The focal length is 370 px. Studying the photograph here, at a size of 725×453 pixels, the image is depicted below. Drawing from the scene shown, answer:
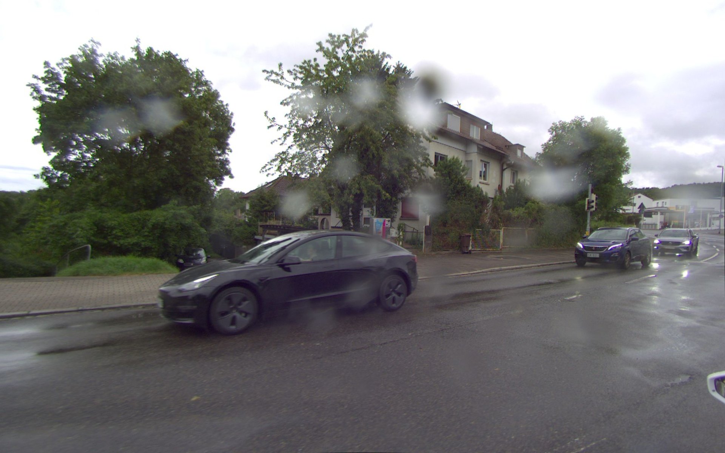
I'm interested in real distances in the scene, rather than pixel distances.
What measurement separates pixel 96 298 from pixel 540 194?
84.5 feet

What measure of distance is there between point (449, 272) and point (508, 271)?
6.69ft

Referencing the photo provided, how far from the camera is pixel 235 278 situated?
5.40 metres

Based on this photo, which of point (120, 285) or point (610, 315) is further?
point (120, 285)

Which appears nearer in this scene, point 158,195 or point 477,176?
point 158,195

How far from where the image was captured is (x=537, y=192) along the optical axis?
2617cm

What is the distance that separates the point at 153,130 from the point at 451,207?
1535 cm

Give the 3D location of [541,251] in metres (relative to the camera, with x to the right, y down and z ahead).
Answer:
(8.96, 1.09, 18.90)

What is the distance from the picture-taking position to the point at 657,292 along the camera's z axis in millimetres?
8605

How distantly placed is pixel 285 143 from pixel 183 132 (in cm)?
544

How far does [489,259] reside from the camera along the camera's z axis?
14.8 metres

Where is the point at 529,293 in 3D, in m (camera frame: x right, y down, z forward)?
(3.69, 1.39, 8.33)

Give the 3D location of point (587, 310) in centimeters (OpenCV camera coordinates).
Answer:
(411, 145, 689)

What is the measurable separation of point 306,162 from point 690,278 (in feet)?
53.4

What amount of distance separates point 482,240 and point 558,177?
9.43 meters

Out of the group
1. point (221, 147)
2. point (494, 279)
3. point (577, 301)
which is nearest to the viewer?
point (577, 301)

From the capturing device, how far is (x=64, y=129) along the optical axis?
695 inches

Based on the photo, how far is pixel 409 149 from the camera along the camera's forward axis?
19.7m

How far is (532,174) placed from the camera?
26469 millimetres

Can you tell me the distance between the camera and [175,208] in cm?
1812

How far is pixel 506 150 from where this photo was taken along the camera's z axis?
29001 mm

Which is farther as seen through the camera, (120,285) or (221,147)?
(221,147)

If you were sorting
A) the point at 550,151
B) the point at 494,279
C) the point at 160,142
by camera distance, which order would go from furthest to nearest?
1. the point at 550,151
2. the point at 160,142
3. the point at 494,279
